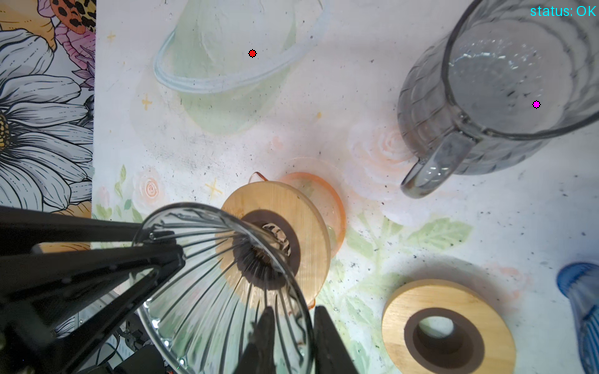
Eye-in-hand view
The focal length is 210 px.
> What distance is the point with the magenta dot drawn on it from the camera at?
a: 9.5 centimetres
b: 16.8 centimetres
b: 16.8 centimetres
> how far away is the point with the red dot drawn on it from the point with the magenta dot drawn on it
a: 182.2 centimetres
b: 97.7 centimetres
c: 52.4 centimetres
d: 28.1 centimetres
d: 28.1 centimetres
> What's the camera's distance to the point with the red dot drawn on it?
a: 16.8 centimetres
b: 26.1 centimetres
b: 26.1 centimetres
